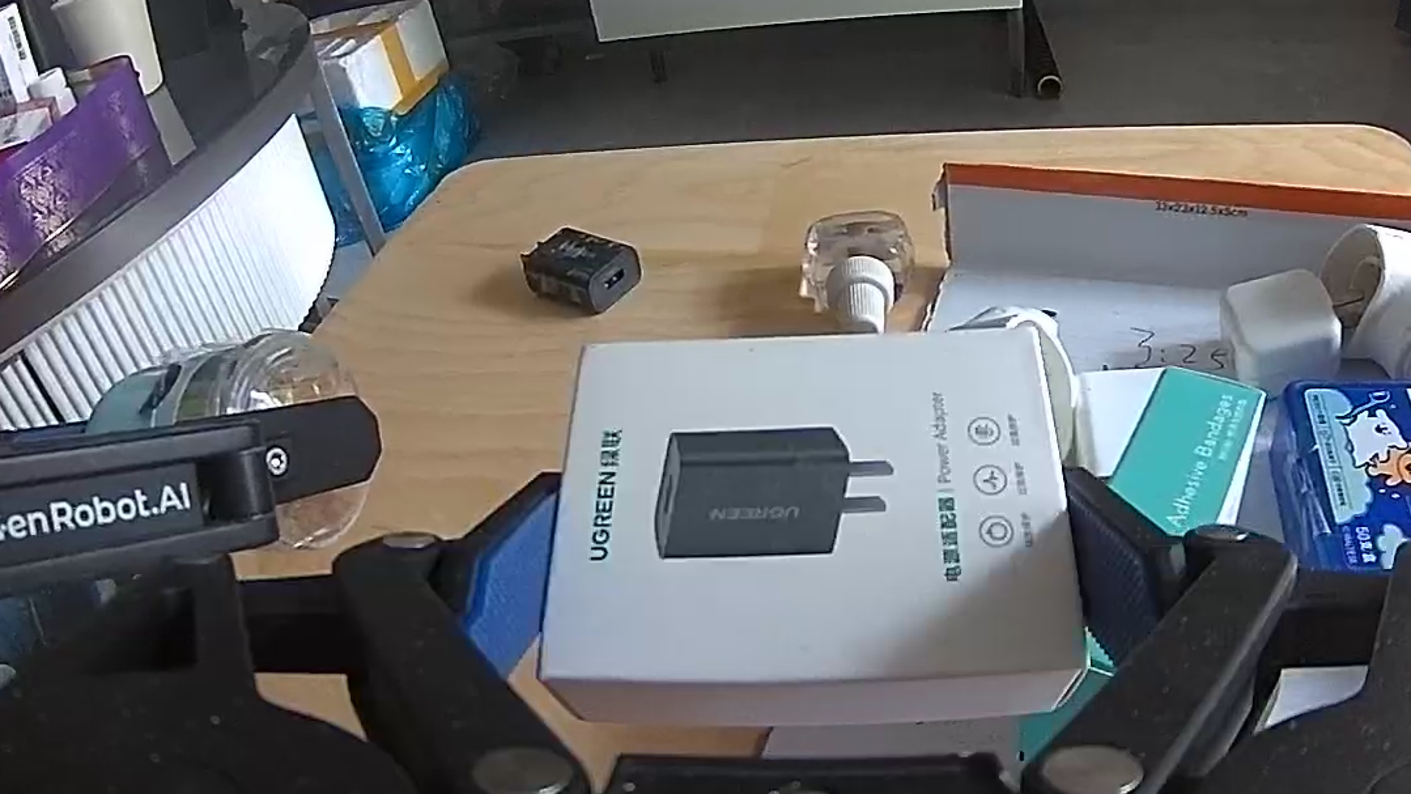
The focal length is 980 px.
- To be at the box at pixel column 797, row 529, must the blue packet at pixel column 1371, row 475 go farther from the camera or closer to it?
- Closer.
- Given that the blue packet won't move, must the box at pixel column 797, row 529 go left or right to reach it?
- Right.
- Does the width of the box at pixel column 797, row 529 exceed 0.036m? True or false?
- True.
